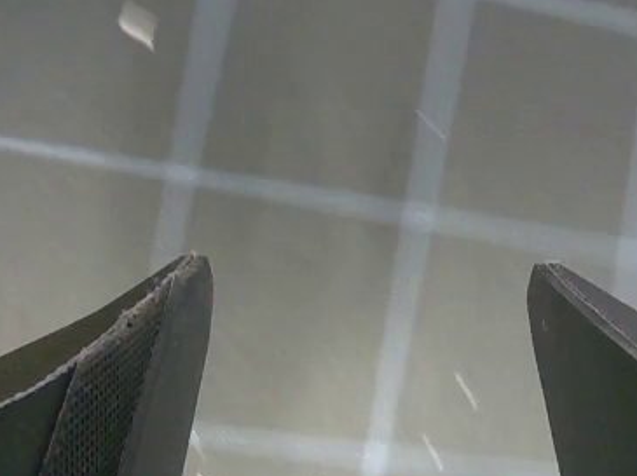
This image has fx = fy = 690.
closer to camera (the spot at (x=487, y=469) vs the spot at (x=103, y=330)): The spot at (x=103, y=330)
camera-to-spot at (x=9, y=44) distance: 29.4cm
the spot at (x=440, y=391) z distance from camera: 30.6cm
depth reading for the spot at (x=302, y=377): 30.3cm
